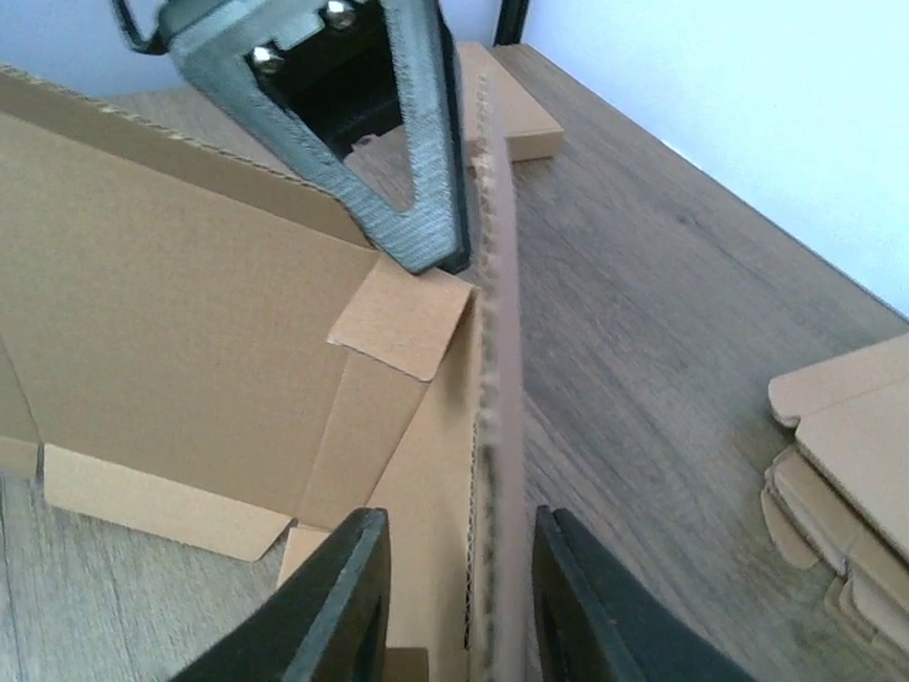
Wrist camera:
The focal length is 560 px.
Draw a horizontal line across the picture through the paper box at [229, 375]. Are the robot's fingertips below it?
yes
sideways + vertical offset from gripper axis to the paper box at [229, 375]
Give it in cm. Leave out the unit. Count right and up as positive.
-8.4, -2.5
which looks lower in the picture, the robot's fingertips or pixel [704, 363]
the robot's fingertips
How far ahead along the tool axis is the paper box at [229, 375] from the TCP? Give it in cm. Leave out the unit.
10.3
